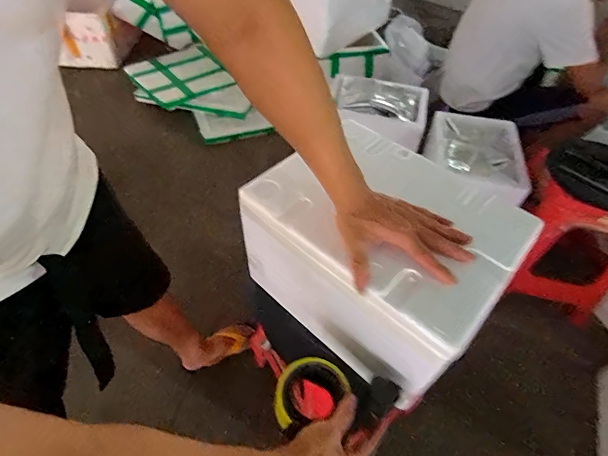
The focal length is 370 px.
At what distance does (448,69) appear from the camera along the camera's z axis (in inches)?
72.58

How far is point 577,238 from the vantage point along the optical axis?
4.285 feet

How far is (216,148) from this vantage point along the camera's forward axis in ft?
6.26

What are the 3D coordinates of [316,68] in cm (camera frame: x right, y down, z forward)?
(1.3, -15.9, 37.3)

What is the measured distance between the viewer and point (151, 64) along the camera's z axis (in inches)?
79.95

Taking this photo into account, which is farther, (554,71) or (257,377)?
(554,71)

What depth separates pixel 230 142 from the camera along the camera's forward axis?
6.258 feet

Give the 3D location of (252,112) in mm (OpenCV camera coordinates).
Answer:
(-263, -587, 1899)

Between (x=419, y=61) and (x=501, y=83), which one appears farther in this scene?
(x=419, y=61)

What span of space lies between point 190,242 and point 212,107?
0.73 meters

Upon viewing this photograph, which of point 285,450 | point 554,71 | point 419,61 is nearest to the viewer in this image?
point 285,450

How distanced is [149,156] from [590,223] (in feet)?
5.82

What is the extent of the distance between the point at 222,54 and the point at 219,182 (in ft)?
5.04

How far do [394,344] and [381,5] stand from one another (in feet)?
6.37

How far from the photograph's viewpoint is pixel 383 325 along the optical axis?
45.3 centimetres

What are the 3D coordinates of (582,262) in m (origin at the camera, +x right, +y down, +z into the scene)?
(0.950, 0.117, 1.277)

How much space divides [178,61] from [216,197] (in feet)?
2.80

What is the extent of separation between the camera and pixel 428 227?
0.47 metres

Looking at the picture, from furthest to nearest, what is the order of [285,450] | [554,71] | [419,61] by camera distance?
[419,61], [554,71], [285,450]

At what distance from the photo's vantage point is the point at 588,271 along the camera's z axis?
1.25 meters

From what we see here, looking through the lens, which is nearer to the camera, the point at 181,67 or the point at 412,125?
the point at 412,125

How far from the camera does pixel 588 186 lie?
1007mm

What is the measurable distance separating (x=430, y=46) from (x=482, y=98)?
1.325ft
